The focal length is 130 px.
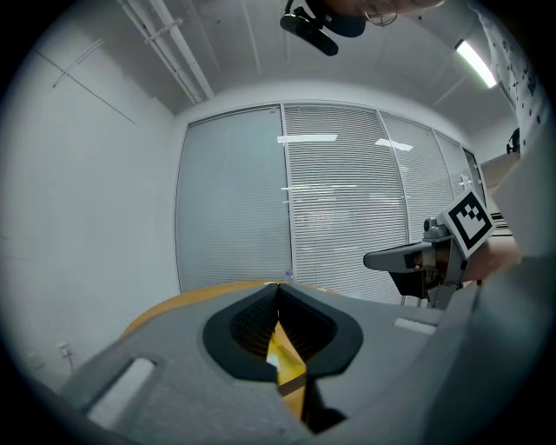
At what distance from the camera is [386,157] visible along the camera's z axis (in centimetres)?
103.3

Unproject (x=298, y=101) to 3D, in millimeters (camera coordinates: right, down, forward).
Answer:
(217, -1289, 1115)

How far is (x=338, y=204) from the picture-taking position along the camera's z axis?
1.02 m

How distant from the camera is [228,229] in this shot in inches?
41.45

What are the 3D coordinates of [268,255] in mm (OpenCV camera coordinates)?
(-75, 276, 1015)

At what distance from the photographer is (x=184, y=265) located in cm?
105.0

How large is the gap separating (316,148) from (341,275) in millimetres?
1124

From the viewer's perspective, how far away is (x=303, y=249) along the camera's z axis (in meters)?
1.00

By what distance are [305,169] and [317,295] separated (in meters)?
1.11

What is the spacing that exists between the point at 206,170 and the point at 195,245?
2.327 ft

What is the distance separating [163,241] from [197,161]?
2.859 ft

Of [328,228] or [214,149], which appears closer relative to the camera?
[328,228]

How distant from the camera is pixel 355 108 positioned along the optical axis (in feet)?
3.58

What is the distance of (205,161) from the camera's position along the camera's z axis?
1.13m

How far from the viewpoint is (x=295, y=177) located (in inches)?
41.59
